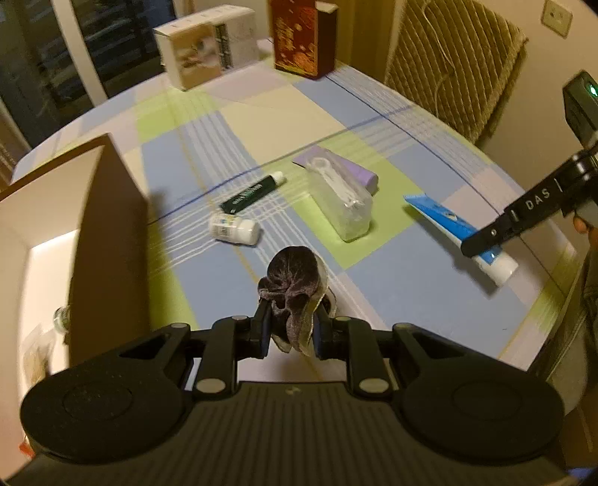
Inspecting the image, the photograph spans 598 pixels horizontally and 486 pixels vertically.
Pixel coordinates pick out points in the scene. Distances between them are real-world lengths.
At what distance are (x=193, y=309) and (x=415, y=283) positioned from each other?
21.5cm

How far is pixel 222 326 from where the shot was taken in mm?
95

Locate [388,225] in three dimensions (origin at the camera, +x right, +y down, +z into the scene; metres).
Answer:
(0.103, -0.014, 0.289)

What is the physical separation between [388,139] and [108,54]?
3.267m

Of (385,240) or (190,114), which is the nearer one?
(385,240)

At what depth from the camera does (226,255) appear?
0.278m

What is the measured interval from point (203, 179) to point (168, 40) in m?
0.315

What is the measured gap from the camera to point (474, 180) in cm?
32.1

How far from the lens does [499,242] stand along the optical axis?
0.177 metres

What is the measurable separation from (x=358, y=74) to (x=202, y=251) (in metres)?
0.461

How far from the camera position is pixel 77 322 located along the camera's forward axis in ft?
0.415

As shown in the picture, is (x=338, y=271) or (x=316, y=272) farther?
(x=338, y=271)

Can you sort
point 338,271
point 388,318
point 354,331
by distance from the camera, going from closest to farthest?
point 354,331 < point 388,318 < point 338,271

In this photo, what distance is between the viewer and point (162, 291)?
0.841 feet

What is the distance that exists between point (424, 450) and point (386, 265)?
23.5cm

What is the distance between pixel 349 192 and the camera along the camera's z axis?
24.8 centimetres

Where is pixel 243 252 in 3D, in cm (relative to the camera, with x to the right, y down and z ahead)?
(-5.0, 1.5, 27.8)

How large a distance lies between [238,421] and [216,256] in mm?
239

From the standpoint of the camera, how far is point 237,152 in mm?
362

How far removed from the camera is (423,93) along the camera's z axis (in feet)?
2.565

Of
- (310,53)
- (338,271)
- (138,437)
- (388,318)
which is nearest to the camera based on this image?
(138,437)

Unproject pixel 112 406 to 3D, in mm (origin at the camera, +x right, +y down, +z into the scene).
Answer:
(-42, 39, 45)

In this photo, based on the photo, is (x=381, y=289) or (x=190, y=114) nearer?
(x=381, y=289)
